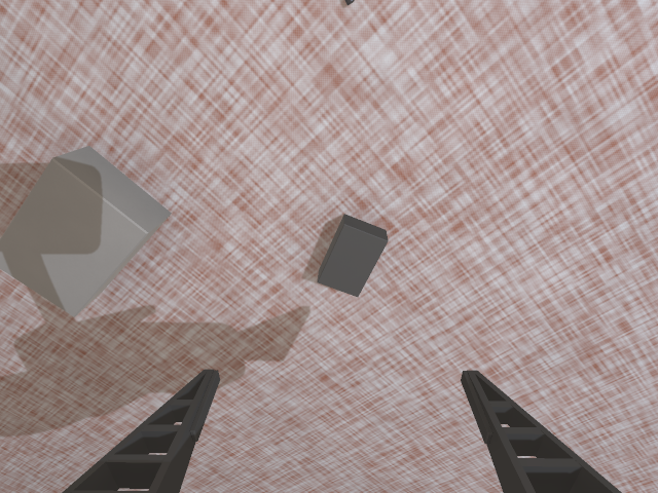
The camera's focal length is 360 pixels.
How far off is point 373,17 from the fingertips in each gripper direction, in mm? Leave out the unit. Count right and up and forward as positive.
[15, 125, 100]
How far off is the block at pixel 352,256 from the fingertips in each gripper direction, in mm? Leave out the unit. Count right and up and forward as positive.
[8, 6, 84]
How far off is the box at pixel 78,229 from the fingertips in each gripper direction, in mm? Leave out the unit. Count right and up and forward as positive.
[-142, 26, 75]
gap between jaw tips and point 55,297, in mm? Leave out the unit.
189
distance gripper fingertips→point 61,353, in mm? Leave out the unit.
261
